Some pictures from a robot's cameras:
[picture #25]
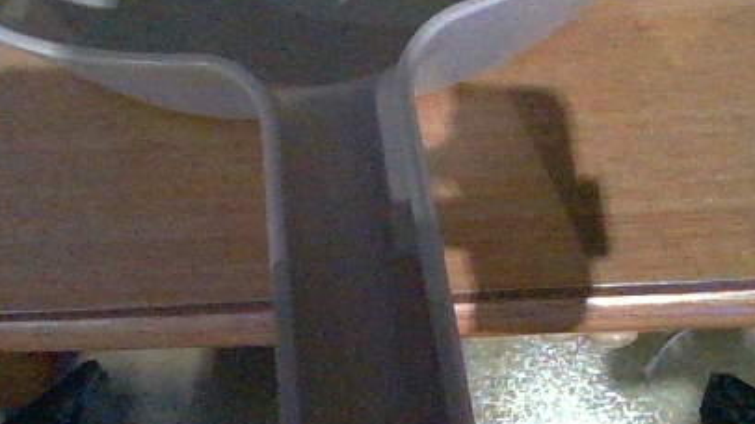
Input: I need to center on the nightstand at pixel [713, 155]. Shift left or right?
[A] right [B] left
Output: A
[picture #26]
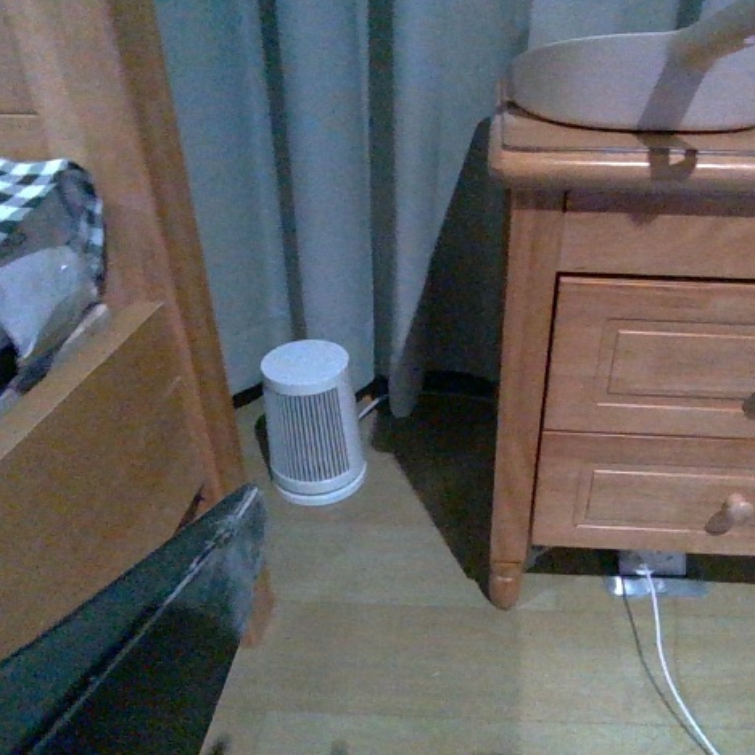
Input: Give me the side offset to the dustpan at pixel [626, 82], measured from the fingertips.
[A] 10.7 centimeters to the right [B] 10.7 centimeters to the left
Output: A
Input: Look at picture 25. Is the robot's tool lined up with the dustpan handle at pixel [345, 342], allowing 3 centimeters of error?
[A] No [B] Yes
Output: B
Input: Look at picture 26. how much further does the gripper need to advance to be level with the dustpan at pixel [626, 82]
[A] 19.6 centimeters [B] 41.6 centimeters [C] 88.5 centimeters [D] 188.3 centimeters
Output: B
